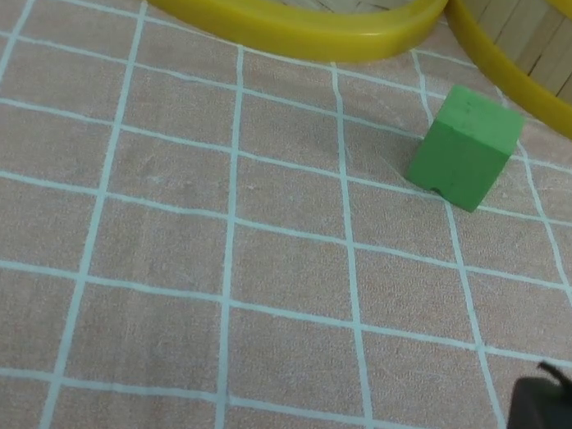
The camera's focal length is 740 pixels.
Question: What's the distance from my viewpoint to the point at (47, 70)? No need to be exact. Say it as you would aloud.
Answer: Three hundred three millimetres.

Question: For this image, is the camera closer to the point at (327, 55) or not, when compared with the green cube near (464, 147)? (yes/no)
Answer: No.

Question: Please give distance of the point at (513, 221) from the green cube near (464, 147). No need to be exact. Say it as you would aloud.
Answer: Forty-six millimetres.

